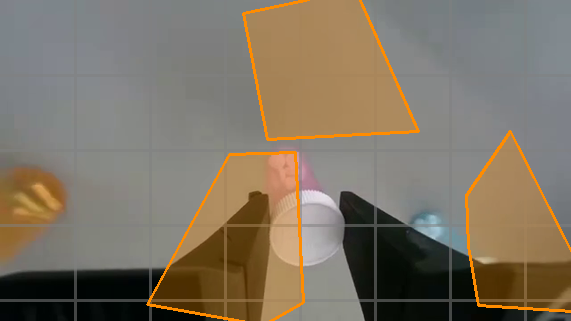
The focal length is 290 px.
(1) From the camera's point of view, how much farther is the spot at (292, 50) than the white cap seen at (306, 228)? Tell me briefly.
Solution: 6.3 cm farther.
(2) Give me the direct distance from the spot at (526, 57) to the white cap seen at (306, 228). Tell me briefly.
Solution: It comes to 16.3 cm.
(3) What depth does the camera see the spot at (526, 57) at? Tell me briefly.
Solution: It's roughly 15.8 cm from the lens.
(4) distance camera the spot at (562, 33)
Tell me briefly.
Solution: Approximately 15.5 cm.
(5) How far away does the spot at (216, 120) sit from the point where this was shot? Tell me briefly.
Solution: Its depth is about 16.9 cm.
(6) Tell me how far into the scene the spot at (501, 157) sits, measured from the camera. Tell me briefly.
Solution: About 17.9 cm.
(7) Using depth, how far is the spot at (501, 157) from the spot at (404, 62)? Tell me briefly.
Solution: I get 8.9 cm.
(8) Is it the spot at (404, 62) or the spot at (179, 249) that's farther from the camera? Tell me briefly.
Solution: The spot at (179, 249) is the more distant one.
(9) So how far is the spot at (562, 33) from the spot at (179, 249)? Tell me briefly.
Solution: I'd say 25.7 cm.
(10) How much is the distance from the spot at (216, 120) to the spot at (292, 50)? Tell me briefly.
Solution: About 5.8 cm.
